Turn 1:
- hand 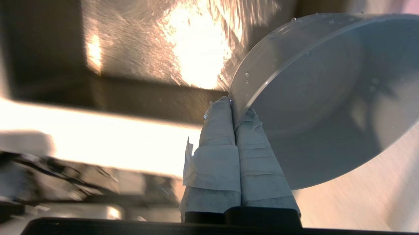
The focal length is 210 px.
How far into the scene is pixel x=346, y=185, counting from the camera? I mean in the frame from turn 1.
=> Roughly 345 mm.
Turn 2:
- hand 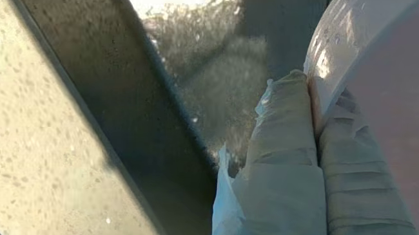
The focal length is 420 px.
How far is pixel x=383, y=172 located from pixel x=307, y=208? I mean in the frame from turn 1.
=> Approximately 132 mm.
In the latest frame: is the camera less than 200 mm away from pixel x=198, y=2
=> no
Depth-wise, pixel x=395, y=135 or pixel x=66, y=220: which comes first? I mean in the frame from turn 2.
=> Pretty sure it's pixel x=395, y=135.
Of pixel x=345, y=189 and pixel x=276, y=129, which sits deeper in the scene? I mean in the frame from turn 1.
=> Pixel x=345, y=189, I'd say.
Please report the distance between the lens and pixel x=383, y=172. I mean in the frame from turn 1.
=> Estimated at 332 mm.
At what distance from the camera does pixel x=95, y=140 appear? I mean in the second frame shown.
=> Looks like 308 mm.
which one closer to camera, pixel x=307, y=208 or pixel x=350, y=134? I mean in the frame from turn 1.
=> Pixel x=350, y=134, by the look of it.
